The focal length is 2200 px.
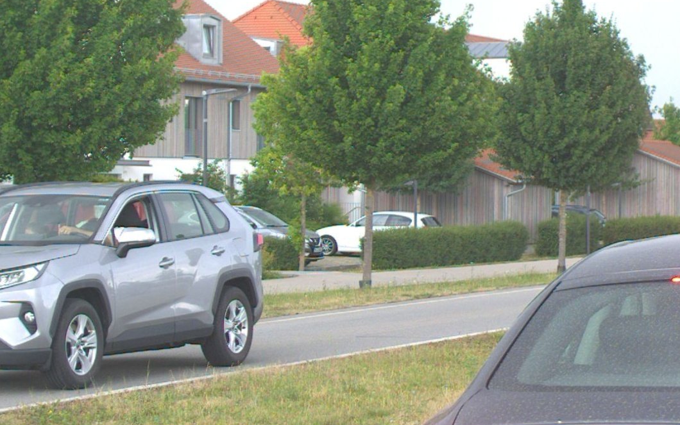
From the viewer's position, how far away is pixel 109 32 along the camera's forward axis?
3139 centimetres

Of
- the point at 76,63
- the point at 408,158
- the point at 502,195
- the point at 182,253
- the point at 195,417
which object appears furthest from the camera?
the point at 502,195

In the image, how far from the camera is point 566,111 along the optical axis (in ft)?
171

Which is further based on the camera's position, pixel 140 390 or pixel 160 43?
pixel 160 43

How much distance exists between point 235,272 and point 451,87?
22.1 metres

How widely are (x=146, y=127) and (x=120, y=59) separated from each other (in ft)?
4.25

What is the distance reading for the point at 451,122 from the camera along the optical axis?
41.2 meters

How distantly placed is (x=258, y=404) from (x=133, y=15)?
15.9 m

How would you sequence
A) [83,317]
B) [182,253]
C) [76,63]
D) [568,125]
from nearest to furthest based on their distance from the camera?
[83,317] → [182,253] → [76,63] → [568,125]

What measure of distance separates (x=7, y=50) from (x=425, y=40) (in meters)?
13.6

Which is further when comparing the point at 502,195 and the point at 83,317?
the point at 502,195

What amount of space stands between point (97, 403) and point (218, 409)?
33.3 inches

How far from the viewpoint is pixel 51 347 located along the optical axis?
54.9 feet

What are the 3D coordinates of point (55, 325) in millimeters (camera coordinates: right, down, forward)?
(-2164, 850, 16697)

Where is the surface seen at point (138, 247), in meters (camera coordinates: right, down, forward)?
(-1.69, 0.29, 18.48)

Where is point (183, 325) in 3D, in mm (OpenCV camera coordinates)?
(-1302, 936, 18339)

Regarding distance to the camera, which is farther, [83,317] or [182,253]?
[182,253]

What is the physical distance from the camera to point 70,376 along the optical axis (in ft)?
55.5

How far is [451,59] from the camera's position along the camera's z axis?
41000 mm

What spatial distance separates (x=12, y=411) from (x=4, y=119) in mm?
15231

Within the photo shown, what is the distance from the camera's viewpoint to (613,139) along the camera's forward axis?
52.1m

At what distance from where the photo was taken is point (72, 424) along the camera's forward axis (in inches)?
532

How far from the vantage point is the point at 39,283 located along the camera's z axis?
54.7 ft
